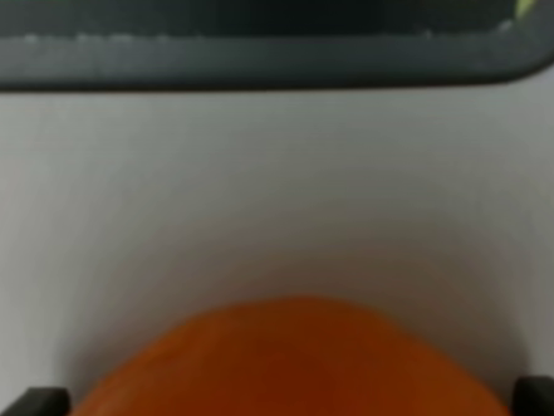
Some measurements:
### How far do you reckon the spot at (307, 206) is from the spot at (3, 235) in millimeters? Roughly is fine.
51 mm

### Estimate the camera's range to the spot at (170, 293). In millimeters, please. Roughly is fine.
129 mm

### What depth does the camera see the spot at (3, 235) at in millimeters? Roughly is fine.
125 mm

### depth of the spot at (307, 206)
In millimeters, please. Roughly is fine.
127 mm

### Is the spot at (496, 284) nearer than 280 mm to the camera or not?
Yes

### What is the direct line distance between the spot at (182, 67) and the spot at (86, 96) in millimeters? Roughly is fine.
17 mm

